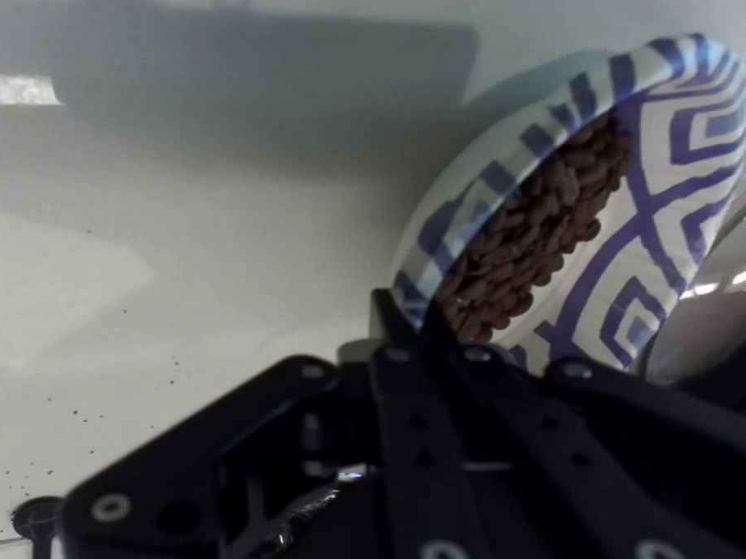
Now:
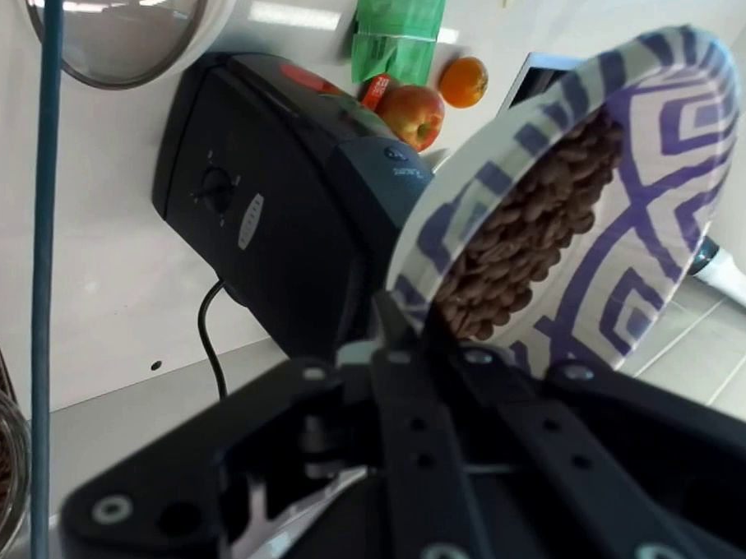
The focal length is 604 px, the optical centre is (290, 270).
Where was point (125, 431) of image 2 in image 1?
out of view
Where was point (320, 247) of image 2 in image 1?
out of view
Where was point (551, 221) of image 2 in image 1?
moved
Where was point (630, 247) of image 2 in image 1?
moved
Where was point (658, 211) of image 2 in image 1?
moved
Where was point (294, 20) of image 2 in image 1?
out of view
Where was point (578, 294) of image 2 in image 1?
moved
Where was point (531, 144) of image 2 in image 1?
moved
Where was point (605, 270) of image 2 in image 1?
moved
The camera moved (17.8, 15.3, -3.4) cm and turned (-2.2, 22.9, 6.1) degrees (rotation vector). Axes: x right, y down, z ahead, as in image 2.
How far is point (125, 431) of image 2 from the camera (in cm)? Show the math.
In image 1: out of view, so can't triangulate
Estimated depth ≈ 59.7 cm
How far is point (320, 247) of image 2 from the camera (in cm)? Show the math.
In image 1: out of view, so can't triangulate
Estimated depth ≈ 37.1 cm
